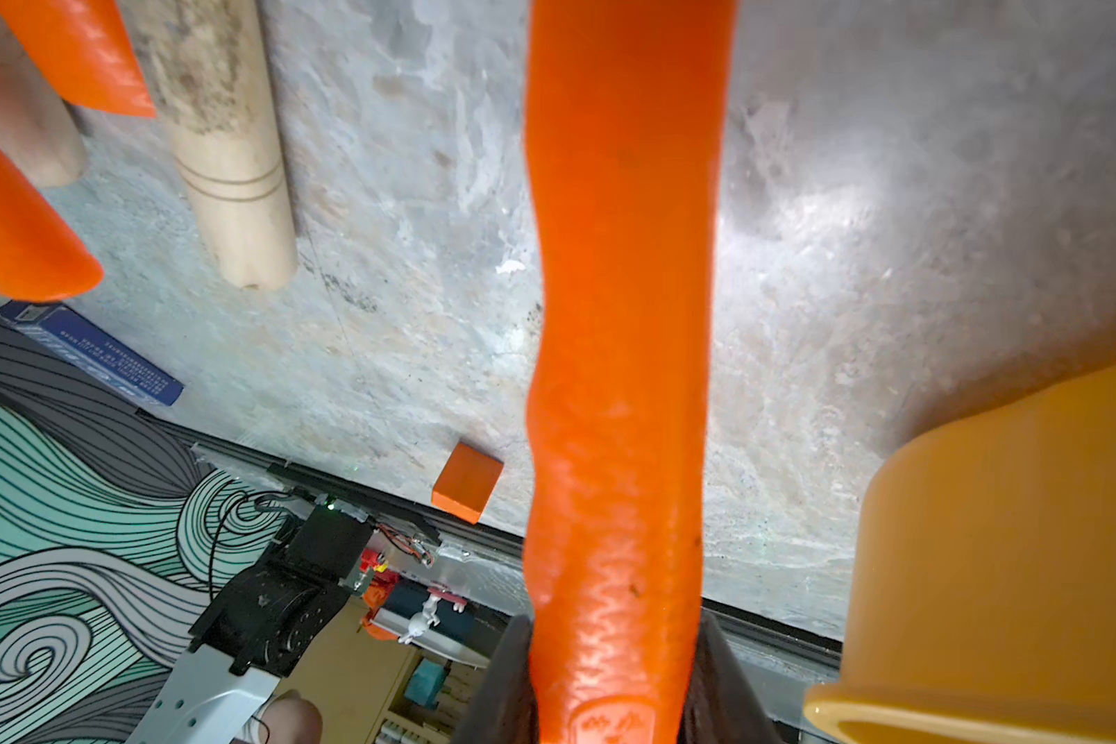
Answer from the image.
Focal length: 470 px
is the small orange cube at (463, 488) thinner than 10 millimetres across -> No.
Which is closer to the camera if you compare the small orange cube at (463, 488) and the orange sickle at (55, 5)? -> The orange sickle.
